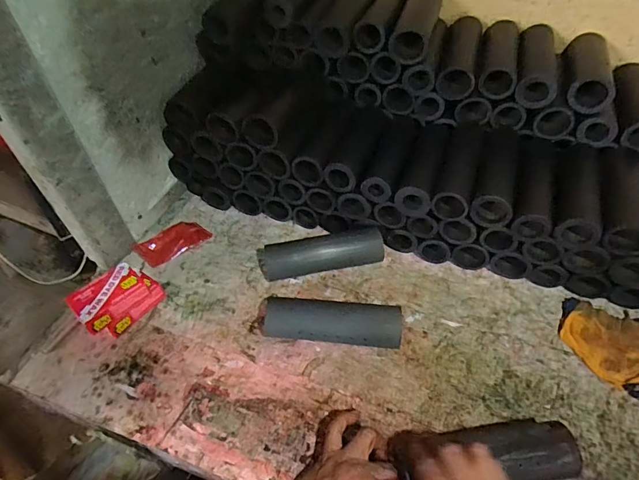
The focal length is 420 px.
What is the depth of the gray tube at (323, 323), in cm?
57.3
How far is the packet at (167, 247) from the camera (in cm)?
72.7
